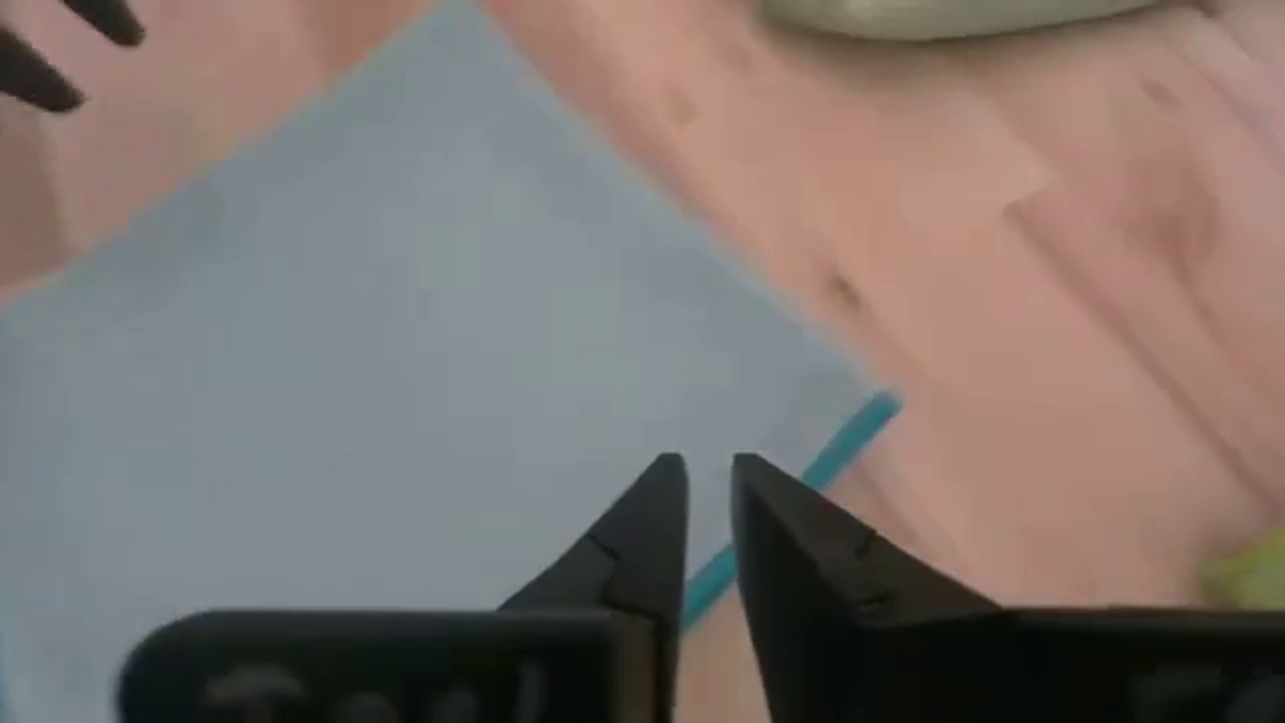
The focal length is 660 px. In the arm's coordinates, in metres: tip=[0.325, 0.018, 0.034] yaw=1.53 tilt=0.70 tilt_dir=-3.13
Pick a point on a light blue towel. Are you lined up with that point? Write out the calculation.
Light blue towel: pixel (354, 378)
Where the gripper would land, going straight down: (698, 513)
Offset right in the picture ≈ -0.091 m
Offset up in the picture ≈ 0.035 m
Picture right, in the arm's axes = (cos(yaw), sin(yaw)) = (cos(1.53), sin(1.53)) = (0.041, 0.999)
Picture up, in the arm's axes = (-sin(yaw), cos(yaw)) = (-0.999, 0.041)
Move = offset right × picture right + offset up × picture up = -0.091 × (0.041, 0.999) + 0.035 × (-0.999, 0.041) = (-0.039, -0.089) m
New position = tip + move = (0.325, 0.018) + (-0.039, -0.089) = (0.286, -0.071) m
Length of the move = √((-0.039)² + (-0.089)²) = 0.097 m
Lined up (within 0.02 m)? 0.097 ≥ 0.02, so no
